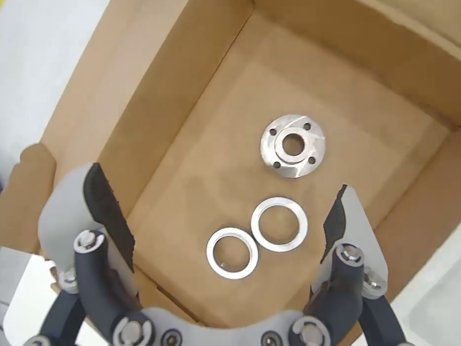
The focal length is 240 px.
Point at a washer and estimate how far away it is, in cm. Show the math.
Pixel: (276, 201)
Edge pixels: (251, 224), (307, 224)
Span in the image = 307 - 251 = 56 px
Actual span ≈ 4.9 cm
Distance = focal length × actual span / span in the image = 240 × 4.9 / 56 = 21.0 cm
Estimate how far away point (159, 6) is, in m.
0.20
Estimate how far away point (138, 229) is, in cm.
26.0
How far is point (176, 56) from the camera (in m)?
0.19
